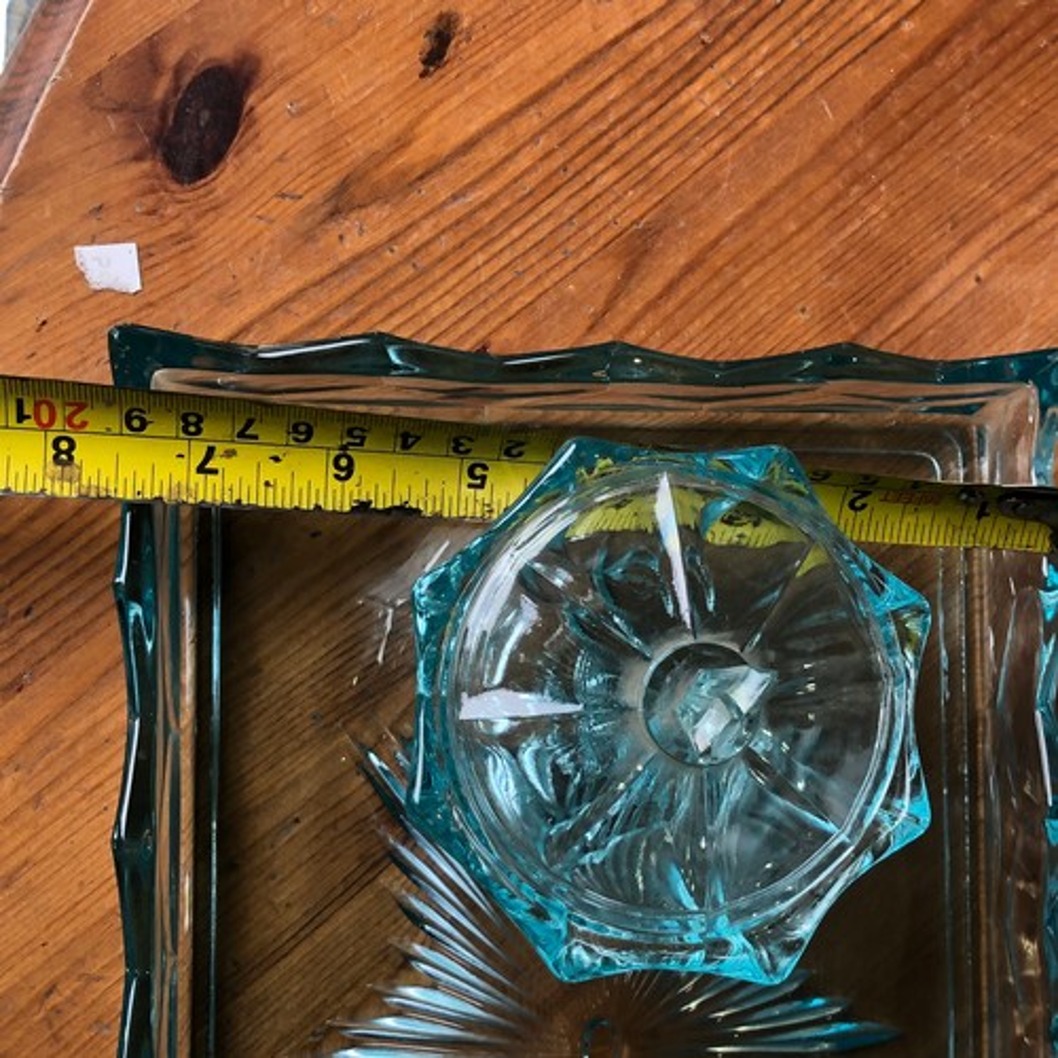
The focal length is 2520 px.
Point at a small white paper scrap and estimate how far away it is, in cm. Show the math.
Position in the image: (111, 267)
Edges: (75, 252), (142, 284)
Apparent size = √((142 − 75)² + (284 − 252)²) = 74 px
Actual size ≈ 1.5 cm
Depth = focal length × actual size / apparent size = 2520 × 1.5 / 74 = 51.1 cm
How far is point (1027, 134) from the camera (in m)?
0.498
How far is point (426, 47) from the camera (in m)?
0.492
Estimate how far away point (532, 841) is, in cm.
44.2
